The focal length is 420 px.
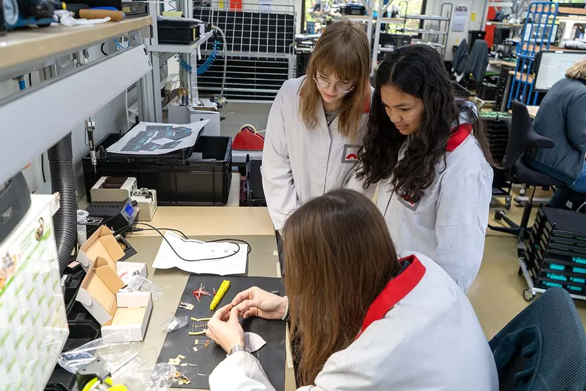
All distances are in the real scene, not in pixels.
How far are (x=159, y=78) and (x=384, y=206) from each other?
1.54 m

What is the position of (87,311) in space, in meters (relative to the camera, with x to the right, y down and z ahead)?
(-0.50, 0.28, 1.02)

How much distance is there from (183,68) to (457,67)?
5.76 m

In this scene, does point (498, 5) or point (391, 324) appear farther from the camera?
point (498, 5)

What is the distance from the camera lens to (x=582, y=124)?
8.30 feet

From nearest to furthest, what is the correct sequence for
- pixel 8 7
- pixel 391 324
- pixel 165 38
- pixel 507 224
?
pixel 8 7, pixel 391 324, pixel 165 38, pixel 507 224

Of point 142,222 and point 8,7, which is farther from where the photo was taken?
point 142,222

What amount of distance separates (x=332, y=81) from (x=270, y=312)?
2.15 feet

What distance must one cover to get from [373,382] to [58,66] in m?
1.28

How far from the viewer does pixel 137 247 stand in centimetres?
144

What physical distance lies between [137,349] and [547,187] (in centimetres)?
328

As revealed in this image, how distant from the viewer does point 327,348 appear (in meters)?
0.82

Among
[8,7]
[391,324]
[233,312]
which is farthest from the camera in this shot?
[233,312]

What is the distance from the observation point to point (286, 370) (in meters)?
0.98

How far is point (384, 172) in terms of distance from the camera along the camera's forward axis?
47.5 inches

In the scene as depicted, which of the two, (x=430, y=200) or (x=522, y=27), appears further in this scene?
(x=522, y=27)

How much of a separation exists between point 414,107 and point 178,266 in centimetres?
83

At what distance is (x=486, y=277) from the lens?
246cm

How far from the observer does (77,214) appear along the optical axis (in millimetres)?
1342

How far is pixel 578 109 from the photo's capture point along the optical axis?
2.53m

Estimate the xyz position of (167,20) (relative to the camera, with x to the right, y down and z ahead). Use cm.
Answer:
(-61, -85, 207)

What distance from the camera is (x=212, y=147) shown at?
2.08m

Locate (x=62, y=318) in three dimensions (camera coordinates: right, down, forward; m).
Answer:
(-0.47, 0.25, 0.86)
